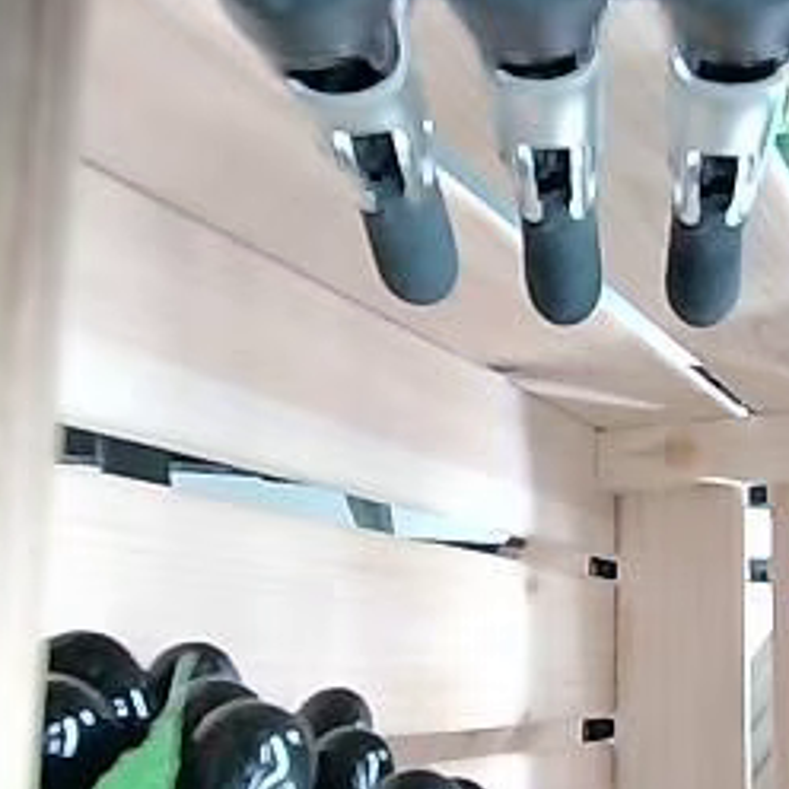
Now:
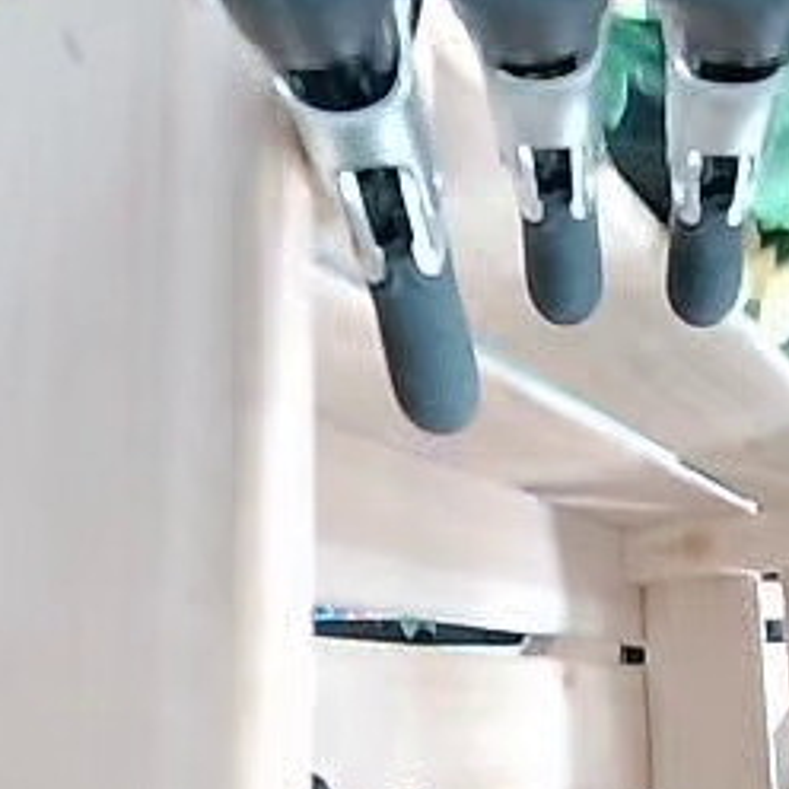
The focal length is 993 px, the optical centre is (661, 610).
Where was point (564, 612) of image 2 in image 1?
[530, 511]
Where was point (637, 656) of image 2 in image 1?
[609, 570]
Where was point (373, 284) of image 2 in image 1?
moved
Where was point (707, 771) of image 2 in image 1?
[678, 695]
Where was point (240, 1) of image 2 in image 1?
on the gripper
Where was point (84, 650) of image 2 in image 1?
out of view
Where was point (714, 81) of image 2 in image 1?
on the gripper
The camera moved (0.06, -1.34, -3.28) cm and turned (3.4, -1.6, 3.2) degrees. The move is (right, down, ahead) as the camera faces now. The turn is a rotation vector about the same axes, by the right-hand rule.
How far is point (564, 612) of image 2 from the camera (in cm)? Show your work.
In image 1: (530, 511)
Lens distortion: small
Corrected for the turn = (530, 511) rotated by (-3.4, 1.6, -3.2) degrees = (555, 577)
Parallax in y = 577 - 612 = -35 px
Pixels from centre = 577 - 610 = -33 px
Depth = (focal length * move down - pixels from centre * move ahead) / parallax = (993 * (-1.34) - (-33) * (-3.28)) / (-35) = (-1330.62 - 108.24) / (-35) = -1438.86 / (-35) = 41.1 cm
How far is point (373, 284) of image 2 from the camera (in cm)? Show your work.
In image 1: it moved, so can't triangulate
Depth by eye ~ 11.0 cm
